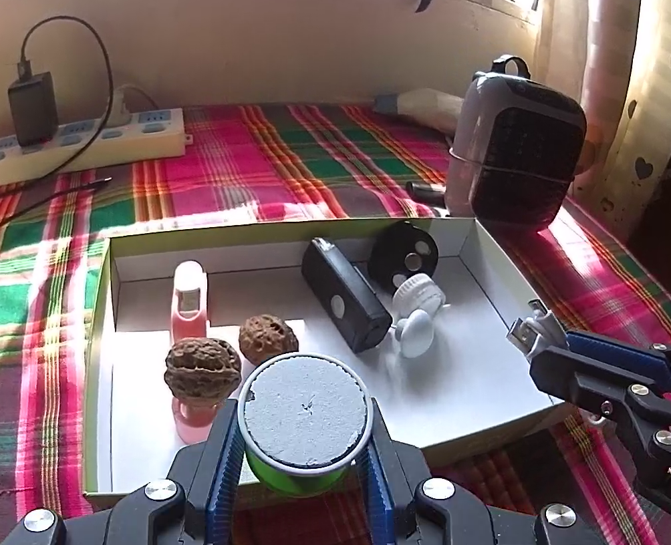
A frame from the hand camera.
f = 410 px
**How far does the camera sit from the point at (29, 153)? Report lengths in inches. Reply in plain English.**
About 11.7 inches.

**How far does the camera sit from the point at (379, 232)? Report lengths in inches. Reply in plain English.**
About 10.3 inches.

**How far does the camera sit from the point at (202, 535)? Report lengths in inches. Reply in plain English.**
About 2.5 inches.

**How far does the camera sit from the point at (35, 324)? Report lengths in inches. Reply in plain English.**
About 7.5 inches.

**How far does the camera sit from the point at (383, 23)? Report lengths in inches. Reply in plain English.**
About 18.9 inches.

**How far does the camera sit from the point at (508, 294)? Report lengths in inches. Reply in plain English.**
About 9.9 inches.

**In this picture, how far from the camera is the point at (518, 527)? Report lengths in inches. Reply in plain English.**
It's about 2.6 inches away.

